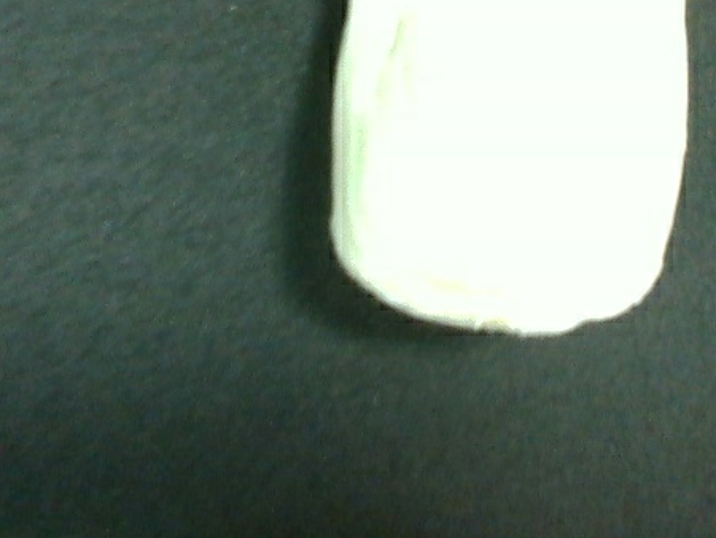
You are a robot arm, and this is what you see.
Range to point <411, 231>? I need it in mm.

117 millimetres

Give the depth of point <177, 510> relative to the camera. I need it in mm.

142 millimetres

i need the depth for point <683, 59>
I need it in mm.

126 millimetres

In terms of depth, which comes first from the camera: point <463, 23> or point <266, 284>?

Point <463, 23>

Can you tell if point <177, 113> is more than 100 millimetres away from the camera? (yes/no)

Yes

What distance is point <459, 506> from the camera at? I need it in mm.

143 millimetres

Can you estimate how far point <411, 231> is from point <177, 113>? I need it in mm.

44 millimetres

